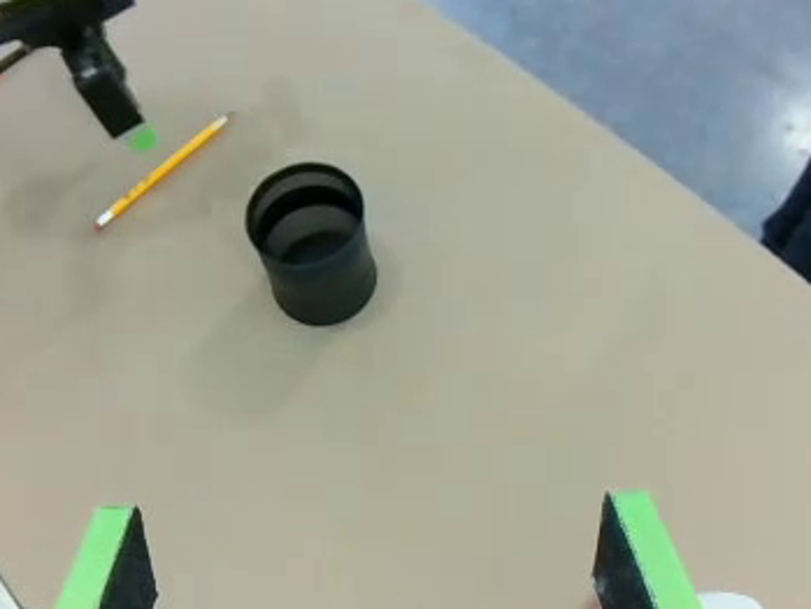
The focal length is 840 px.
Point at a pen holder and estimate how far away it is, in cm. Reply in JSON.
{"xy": [305, 212], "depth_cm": 61.2}
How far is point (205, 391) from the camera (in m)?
0.624
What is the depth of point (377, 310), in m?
0.639
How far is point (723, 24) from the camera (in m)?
1.951
